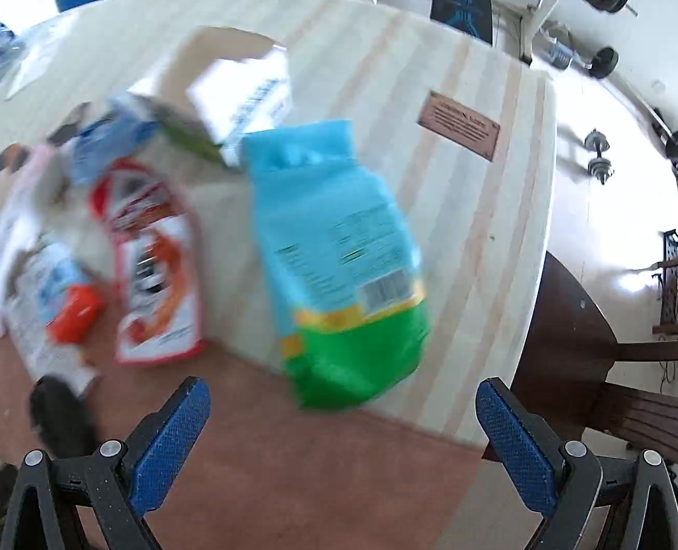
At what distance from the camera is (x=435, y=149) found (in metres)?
0.254

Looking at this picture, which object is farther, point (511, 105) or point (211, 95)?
point (511, 105)

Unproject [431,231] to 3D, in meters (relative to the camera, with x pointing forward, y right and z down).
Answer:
(0.240, 0.071, -0.034)

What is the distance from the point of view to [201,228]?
23.3cm

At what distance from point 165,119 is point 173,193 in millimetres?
62

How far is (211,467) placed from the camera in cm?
19.7

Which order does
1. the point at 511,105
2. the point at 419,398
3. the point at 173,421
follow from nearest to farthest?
1. the point at 173,421
2. the point at 419,398
3. the point at 511,105

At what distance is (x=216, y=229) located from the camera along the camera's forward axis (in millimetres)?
234

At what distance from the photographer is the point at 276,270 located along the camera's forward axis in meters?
0.209

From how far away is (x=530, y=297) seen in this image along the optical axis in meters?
0.238

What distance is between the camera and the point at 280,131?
223mm

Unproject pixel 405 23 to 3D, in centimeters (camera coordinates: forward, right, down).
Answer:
(28.1, 7.6, -29.3)

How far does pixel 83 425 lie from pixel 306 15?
475mm

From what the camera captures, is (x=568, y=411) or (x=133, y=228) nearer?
(x=133, y=228)

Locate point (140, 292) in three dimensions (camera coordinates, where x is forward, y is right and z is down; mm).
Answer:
(216, -155, 12)

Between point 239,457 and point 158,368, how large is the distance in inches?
3.57

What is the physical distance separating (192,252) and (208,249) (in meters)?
0.013

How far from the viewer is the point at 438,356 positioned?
225 millimetres

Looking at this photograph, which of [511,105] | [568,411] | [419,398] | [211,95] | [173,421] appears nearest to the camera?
[173,421]

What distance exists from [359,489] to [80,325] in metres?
0.267

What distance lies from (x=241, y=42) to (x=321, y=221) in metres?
0.151

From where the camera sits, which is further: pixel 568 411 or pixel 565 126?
pixel 565 126

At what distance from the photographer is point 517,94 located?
27.0cm
